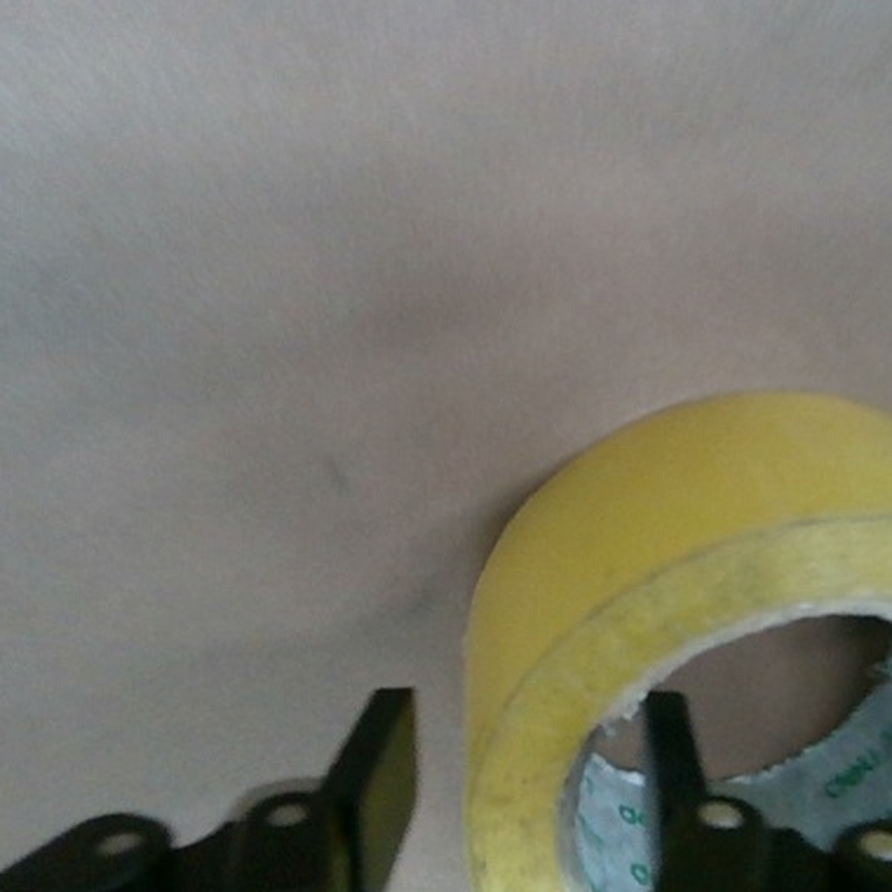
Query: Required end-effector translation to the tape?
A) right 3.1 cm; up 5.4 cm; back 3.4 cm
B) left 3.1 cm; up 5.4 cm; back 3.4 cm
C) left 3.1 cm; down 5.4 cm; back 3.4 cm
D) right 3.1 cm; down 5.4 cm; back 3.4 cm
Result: A) right 3.1 cm; up 5.4 cm; back 3.4 cm
